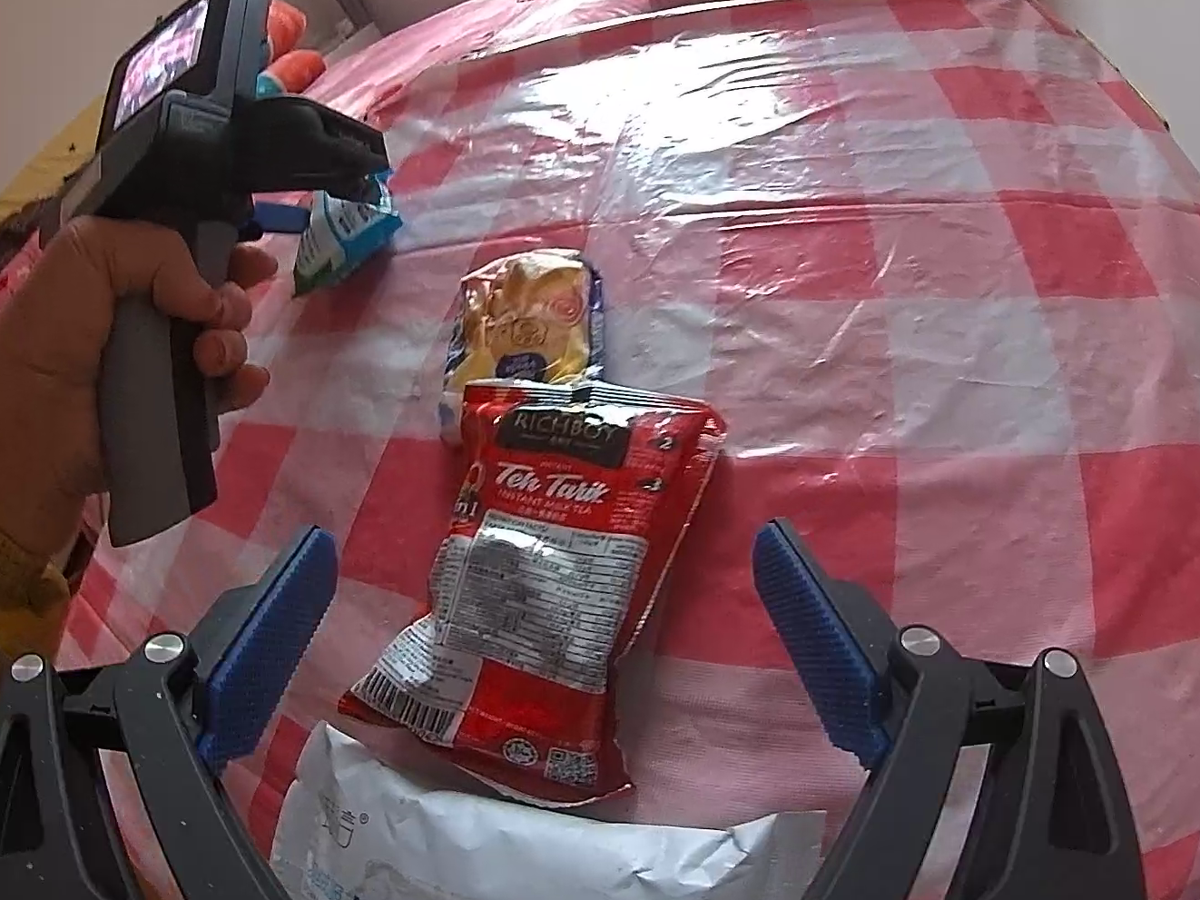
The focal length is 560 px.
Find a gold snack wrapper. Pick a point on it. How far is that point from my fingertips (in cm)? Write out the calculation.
Where the fingertips would meet: at (555, 531), depth ≈ 12.9 cm
Gold snack wrapper: at (533, 321), depth ≈ 19.1 cm
Ahead = object depth - fingertip depth = 19.1 - 12.9 = 6.2 cm
Right of the fingertips ≈ -0.7 cm
Down from the fingertips ≈ -5.6 cm
Distance = sqrt(ahead^2 + right^2 + down^2) = sqrt(6.2^2 + (-0.7)^2 + (-5.6)^2) = 8.4 cm
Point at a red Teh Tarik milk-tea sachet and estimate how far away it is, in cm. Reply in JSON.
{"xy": [546, 567], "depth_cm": 12.5}
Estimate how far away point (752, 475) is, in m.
0.14
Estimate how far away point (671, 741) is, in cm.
10.7
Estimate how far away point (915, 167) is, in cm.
17.8
